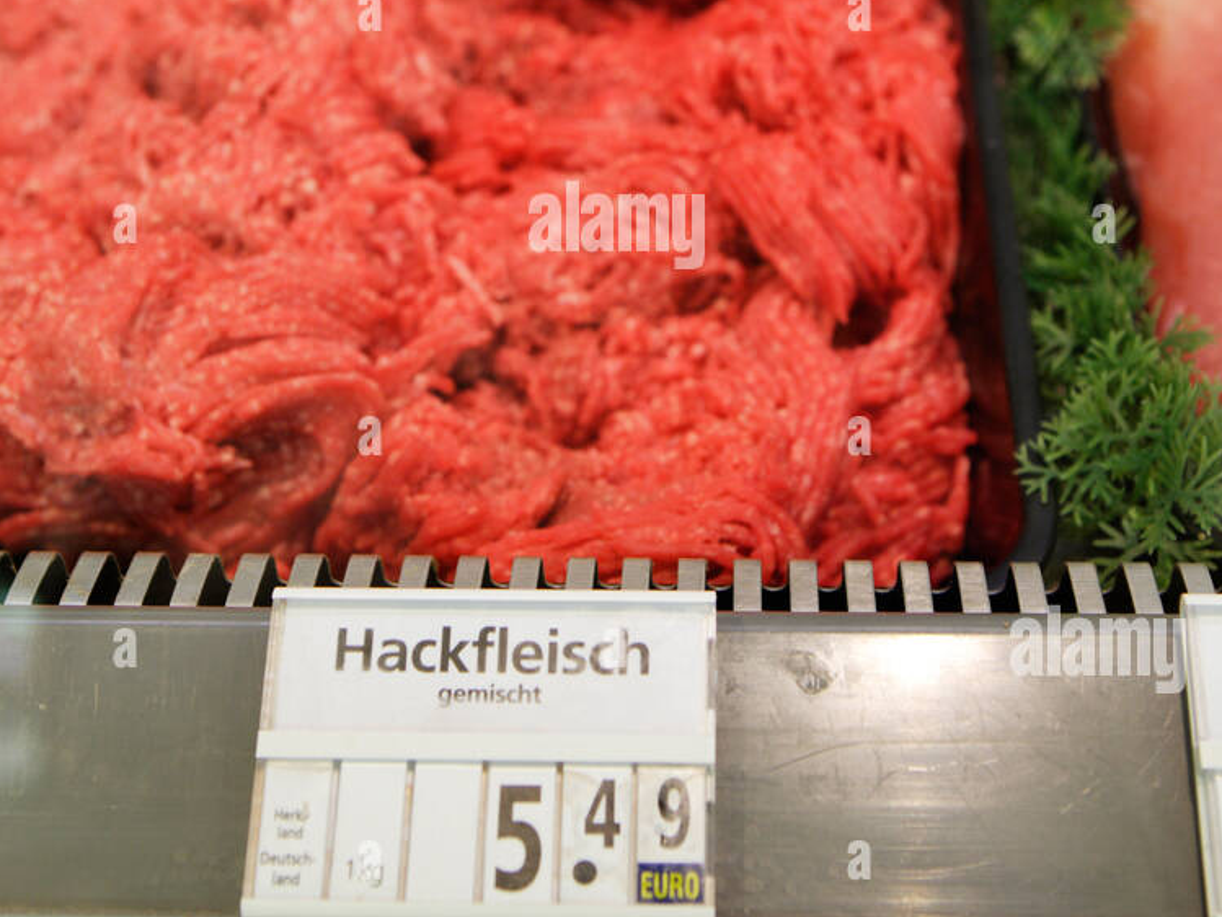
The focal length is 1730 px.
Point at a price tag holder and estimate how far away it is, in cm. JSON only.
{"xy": [483, 757], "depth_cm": 30.6}
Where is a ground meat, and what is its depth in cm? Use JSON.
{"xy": [397, 162], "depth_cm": 41.7}
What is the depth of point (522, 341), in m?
0.402
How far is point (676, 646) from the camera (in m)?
0.313
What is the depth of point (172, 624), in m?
0.321
